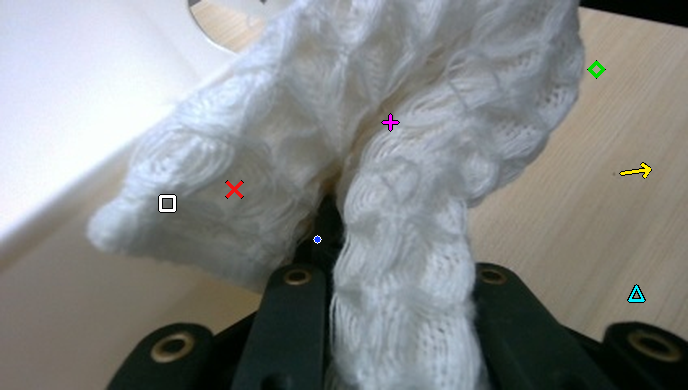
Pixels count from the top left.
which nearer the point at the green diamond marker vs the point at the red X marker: point at the red X marker
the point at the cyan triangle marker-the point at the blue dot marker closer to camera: point at the blue dot marker
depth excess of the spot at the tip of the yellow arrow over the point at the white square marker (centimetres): 12.2
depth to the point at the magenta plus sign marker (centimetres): 8.0
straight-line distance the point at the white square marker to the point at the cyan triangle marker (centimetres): 19.7
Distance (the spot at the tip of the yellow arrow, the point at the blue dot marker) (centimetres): 20.8
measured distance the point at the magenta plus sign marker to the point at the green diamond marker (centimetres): 24.8
